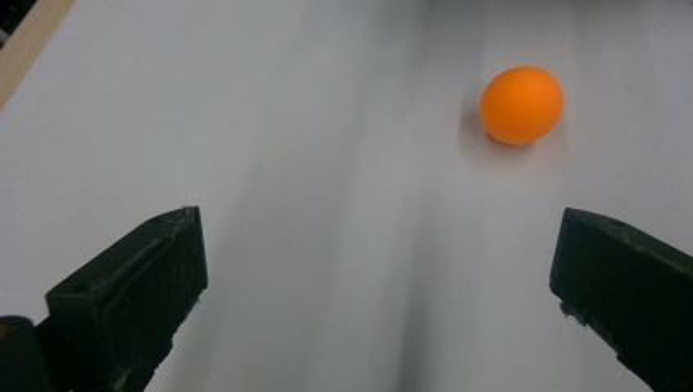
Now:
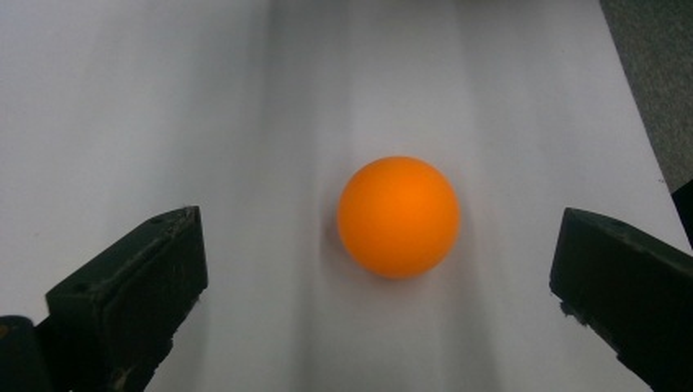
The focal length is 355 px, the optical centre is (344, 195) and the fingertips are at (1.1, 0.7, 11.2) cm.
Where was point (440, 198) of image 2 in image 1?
[549, 91]
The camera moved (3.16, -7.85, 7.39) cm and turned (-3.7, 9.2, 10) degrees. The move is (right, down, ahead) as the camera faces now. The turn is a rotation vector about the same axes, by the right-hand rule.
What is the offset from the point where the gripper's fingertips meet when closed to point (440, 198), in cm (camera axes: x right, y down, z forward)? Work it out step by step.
Match in image 1: (549, 91)
Lens distortion: small
Corrected for the turn = (549, 91) rotated by (3.7, -9.2, -10) degrees = (461, 46)
Shift in y = 46 - 198 = -152 px
Pixels from centre = 46 - 195 = -149 px
Depth = (focal length * move down - pixels from centre * move ahead) / shift = (355 * (-7.85) - (-149) * 7.39) / (-152) = (-2786.75 - (-1101.11)) / (-152) = -1685.64 / (-152) = 11.1 cm
Right of the camera = (x - centre x) * depth / focal length = (440 - 344) * 11.1 / 355 = 3.0 cm
Down from the camera = (y - centre y) * depth / focal length = (198 - 195) * 11.1 / 355 = 0.1 cm
From the fingertips = (right, down, depth) - fingertips = (3.0, 0.1, 11.1) - (1.1, 0.7, 11.2) = (1.9, -0.6, -0.1) cm
Is that point where the fingertips would close? yes
